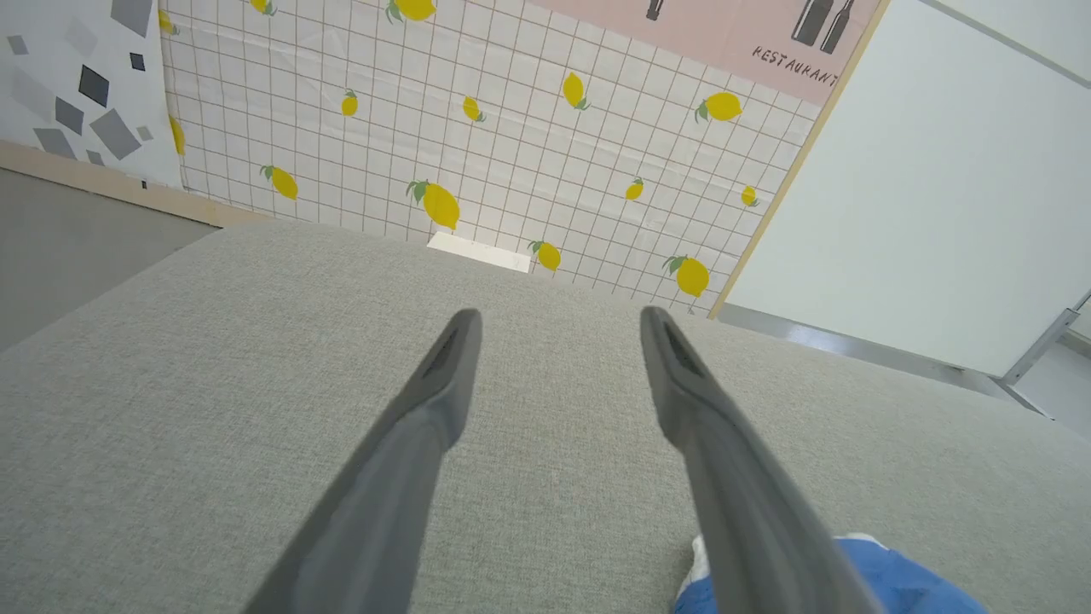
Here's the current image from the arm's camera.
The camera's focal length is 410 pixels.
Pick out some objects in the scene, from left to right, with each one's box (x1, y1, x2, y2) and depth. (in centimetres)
- lemon print sheet: [260, 165, 298, 200]; 87.7 cm
- lemon print sheet: [407, 181, 459, 231]; 89.2 cm
- white board: [428, 232, 531, 273]; 89.6 cm
- lemon print sheet: [528, 240, 561, 271]; 93.9 cm
- lemon print sheet: [563, 72, 590, 110]; 76.5 cm
- lemon print sheet: [664, 255, 709, 297]; 94.7 cm
- lemon print sheet: [694, 92, 742, 122]; 77.1 cm
- white board: [727, 0, 1091, 375]; 102.2 cm

